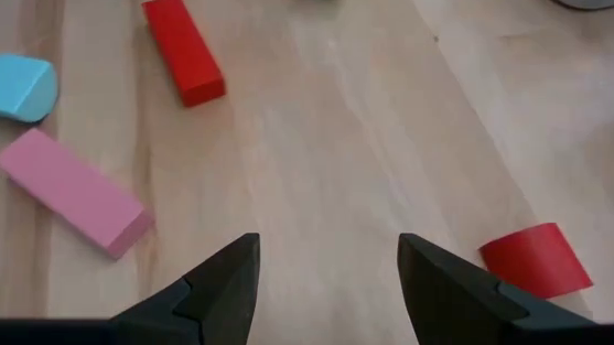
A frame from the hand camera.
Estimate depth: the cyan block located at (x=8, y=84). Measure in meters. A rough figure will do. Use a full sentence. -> The distance from the camera to the cyan block located at (x=8, y=84) is 0.17 meters.
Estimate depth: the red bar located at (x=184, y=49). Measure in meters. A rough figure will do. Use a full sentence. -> The distance from the camera to the red bar located at (x=184, y=49) is 0.20 meters.
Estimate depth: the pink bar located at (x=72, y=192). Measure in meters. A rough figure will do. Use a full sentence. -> The distance from the camera to the pink bar located at (x=72, y=192) is 0.15 meters.
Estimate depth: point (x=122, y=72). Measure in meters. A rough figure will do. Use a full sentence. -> The distance from the camera to point (x=122, y=72) is 0.21 meters.
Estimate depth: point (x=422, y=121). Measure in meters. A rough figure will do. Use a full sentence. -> The distance from the camera to point (x=422, y=121) is 0.21 meters.
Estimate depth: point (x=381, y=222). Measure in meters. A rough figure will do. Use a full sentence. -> The distance from the camera to point (x=381, y=222) is 0.18 meters.
